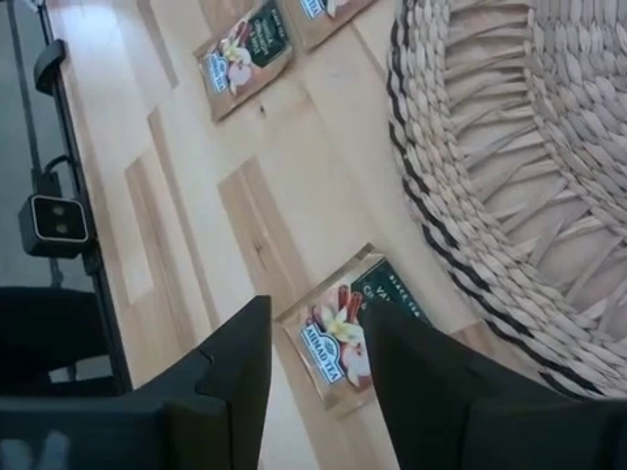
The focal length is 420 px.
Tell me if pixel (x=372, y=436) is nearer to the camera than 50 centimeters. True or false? true
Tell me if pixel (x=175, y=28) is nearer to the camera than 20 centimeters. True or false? false
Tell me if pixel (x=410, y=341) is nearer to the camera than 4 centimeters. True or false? false
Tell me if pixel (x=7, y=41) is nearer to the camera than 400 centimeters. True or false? true
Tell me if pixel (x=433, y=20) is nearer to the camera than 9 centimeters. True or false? false
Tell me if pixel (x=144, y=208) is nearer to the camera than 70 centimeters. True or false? true
